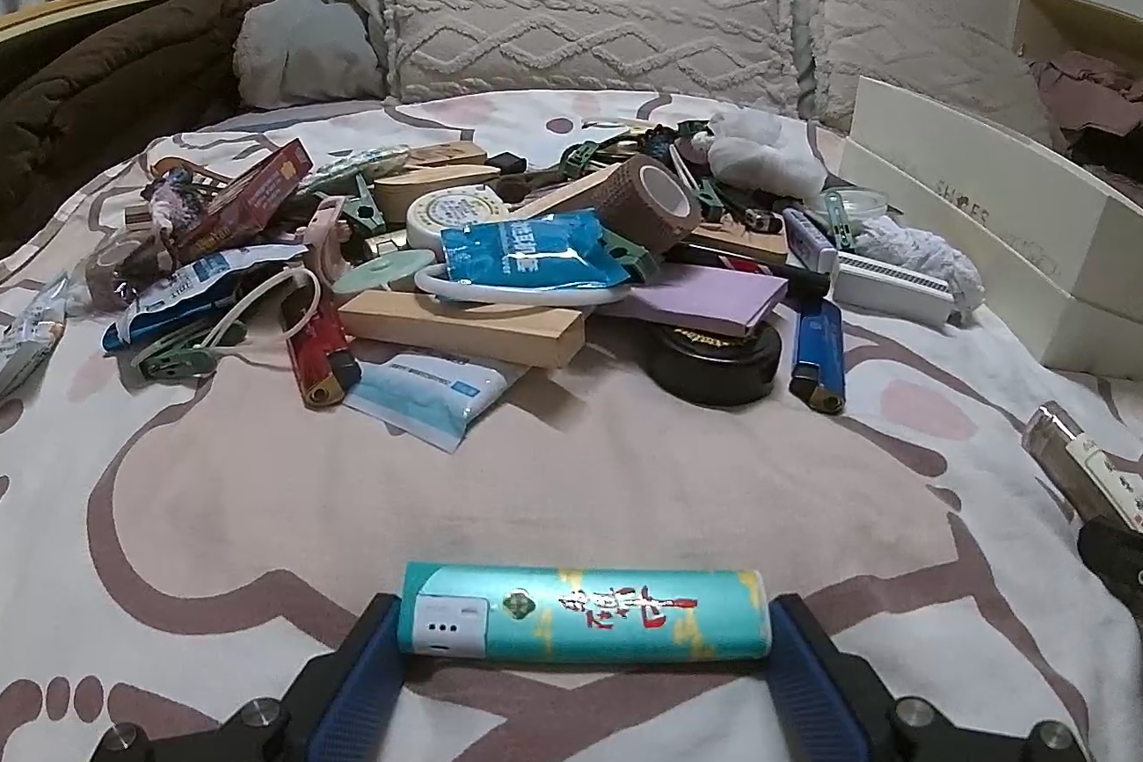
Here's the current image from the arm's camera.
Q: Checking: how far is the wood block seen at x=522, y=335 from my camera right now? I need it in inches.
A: 6 in.
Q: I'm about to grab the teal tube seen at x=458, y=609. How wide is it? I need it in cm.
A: 2 cm.
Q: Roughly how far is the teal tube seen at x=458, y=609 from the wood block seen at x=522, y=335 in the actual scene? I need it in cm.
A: 8 cm.
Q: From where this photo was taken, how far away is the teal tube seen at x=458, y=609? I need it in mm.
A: 103 mm.
